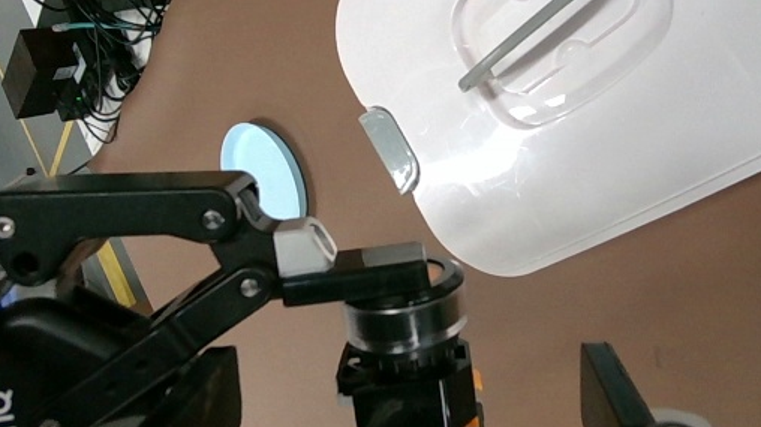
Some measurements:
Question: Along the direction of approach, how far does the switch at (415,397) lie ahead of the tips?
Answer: 3.1 centimeters along the approach axis.

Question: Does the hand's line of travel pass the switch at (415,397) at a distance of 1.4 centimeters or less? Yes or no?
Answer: No

